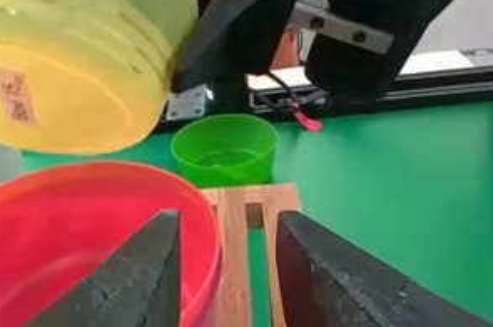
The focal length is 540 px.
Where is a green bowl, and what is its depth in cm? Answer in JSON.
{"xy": [226, 144], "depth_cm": 67.3}
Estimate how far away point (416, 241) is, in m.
0.515
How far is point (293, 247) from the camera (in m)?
0.091
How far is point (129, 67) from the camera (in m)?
0.175
